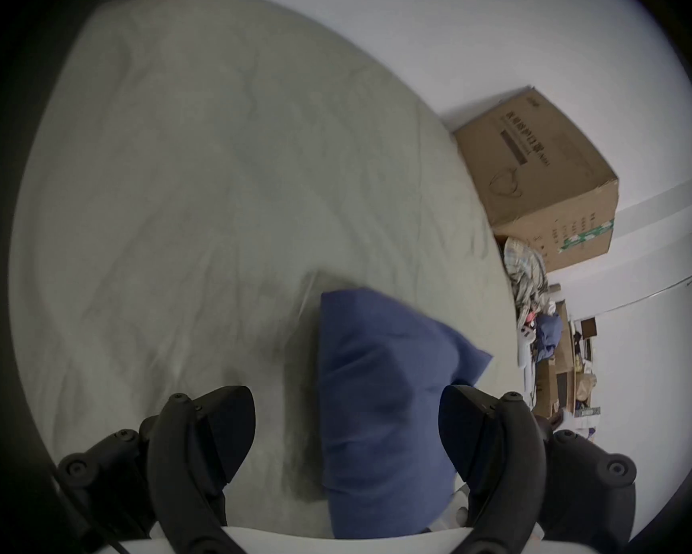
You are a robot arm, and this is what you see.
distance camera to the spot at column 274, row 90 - 0.173 m
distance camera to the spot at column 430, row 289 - 0.233 m
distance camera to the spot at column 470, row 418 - 0.069 m
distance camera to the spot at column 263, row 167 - 0.141 m
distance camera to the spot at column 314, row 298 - 0.139 m
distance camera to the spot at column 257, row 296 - 0.114 m
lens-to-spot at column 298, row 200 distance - 0.152 m
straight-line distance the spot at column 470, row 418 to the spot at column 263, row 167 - 0.184 m
